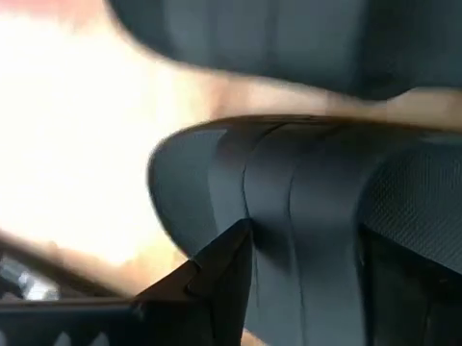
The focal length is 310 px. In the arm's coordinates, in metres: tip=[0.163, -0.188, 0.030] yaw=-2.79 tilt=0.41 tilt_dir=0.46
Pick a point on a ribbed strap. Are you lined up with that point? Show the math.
Ribbed strap: at (321, 211)
Spot straight below the gripper: (295, 230)
Error right in the image ≈ 0.010 m
Error up in the image ≈ 0.011 m
Image right, in the arm's axes = (cos(yaw), sin(yaw)) = (cos(-2.79), sin(-2.79)) = (-0.939, -0.344)
Image up, in the arm's axes = (-sin(yaw), cos(yaw)) = (0.344, -0.939)
Move = error right × image right + error up × image up = 0.010 × (-0.939, -0.344) + 0.011 × (0.344, -0.939) = (-0.006, -0.014) m
Target = tip + move = (0.163, -0.188) + (-0.006, -0.014) = (0.157, -0.202) m
Length of the move = √((-0.006)² + (-0.014)²) = 0.015 m
Lined up (within 0.02 m)? 0.015 < 0.02, so yes
